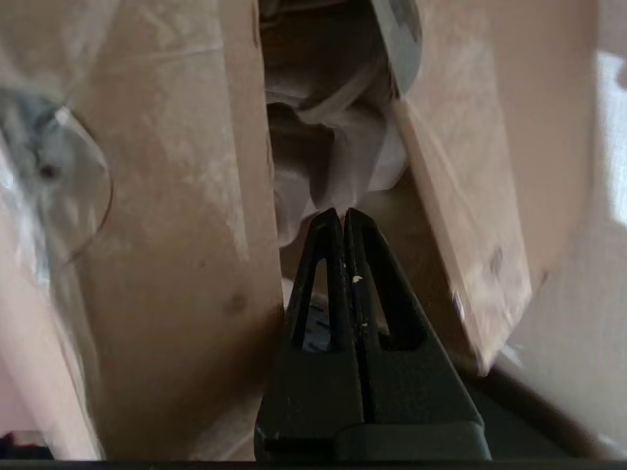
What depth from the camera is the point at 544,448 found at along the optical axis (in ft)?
1.327

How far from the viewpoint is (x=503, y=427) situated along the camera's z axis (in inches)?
16.03

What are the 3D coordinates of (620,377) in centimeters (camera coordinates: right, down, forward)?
(25.7, 12.0, 35.3)

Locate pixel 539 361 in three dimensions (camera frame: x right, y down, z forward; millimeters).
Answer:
(223, 125, 417)

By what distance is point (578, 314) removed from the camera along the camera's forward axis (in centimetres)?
32.9

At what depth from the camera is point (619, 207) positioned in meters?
0.235

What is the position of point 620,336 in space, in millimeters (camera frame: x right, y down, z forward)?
(231, 76, 316)

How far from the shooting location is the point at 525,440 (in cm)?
40.5

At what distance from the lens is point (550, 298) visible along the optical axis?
33.5 cm

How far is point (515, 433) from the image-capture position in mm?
408

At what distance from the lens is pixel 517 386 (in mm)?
444

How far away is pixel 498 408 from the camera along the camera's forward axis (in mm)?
424

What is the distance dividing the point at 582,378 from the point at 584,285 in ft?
0.471

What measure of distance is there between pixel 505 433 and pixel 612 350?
132 millimetres
